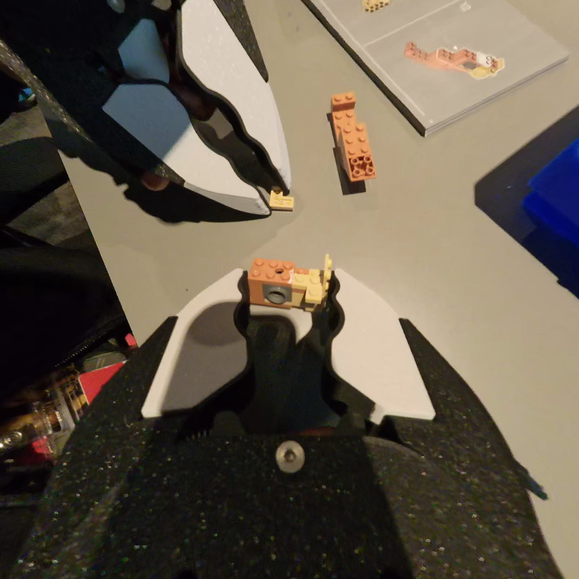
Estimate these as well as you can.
How far back from the lens is pixel (x=266, y=388)?
approx. 14.2 centimeters
distance camera pixel (x=103, y=4)
approx. 8.9 centimeters
Check which of pixel (x=28, y=23) and pixel (x=138, y=494) is farther from the camera.
pixel (x=28, y=23)
Pixel (x=414, y=93) to pixel (x=28, y=23), how far?
approx. 21.3 centimeters
If I'm looking through this camera, how far away is pixel (x=550, y=341)?
approx. 13.7 centimeters
Pixel (x=217, y=322) to pixel (x=266, y=388), how far?
approx. 7.1 centimeters
